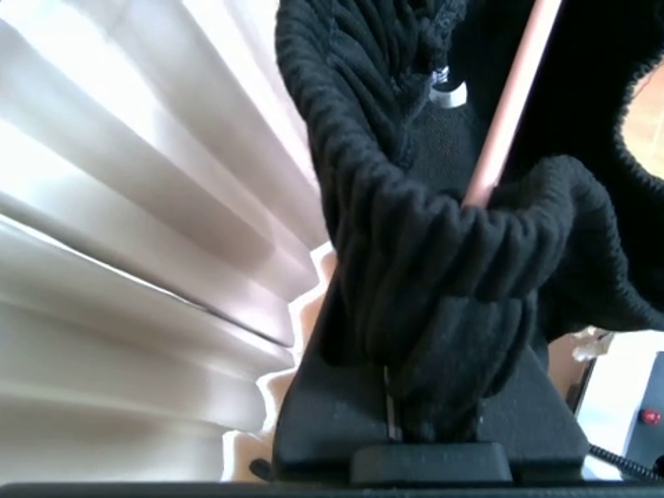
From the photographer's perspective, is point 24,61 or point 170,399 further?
point 170,399

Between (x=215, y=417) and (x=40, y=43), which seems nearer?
(x=40, y=43)

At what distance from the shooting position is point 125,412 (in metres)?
0.953

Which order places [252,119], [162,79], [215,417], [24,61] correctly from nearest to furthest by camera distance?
[24,61] < [162,79] < [252,119] < [215,417]

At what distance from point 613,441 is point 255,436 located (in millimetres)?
984

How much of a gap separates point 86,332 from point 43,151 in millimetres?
324

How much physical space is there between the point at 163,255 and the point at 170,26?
0.400m

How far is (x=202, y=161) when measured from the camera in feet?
2.882

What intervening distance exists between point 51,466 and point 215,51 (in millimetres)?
799

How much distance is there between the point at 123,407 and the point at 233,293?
0.323 meters

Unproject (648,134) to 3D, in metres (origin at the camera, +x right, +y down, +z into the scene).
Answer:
(0.956, -0.347, 1.281)

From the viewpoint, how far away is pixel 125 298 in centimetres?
85.1

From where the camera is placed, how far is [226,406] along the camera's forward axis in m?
1.235

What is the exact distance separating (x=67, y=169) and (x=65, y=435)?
1.648 ft

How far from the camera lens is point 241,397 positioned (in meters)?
1.290

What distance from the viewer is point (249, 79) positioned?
89.0cm

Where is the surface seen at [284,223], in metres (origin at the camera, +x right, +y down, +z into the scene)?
(-0.119, -0.066, 1.171)

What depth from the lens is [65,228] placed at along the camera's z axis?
714 mm

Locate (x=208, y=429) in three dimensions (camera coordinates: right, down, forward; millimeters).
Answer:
(-325, 479, 1219)

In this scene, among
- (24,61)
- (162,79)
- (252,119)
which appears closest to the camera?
(24,61)

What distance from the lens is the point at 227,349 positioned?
1.142 meters

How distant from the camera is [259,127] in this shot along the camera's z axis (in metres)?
0.964

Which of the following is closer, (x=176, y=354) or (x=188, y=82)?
(x=188, y=82)
